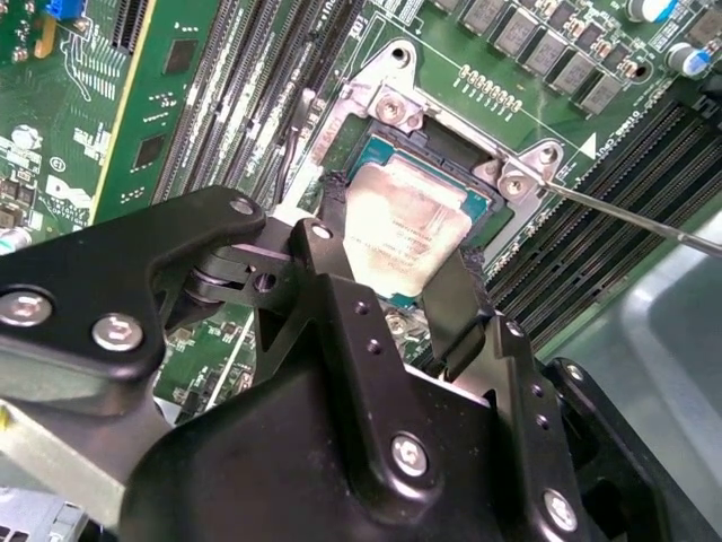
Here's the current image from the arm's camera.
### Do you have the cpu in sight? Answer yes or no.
Yes

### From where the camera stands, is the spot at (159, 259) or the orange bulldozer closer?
Orange bulldozer not found

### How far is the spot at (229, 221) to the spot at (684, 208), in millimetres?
~145 mm

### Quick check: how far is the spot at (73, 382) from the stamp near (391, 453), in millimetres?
No stamp in view

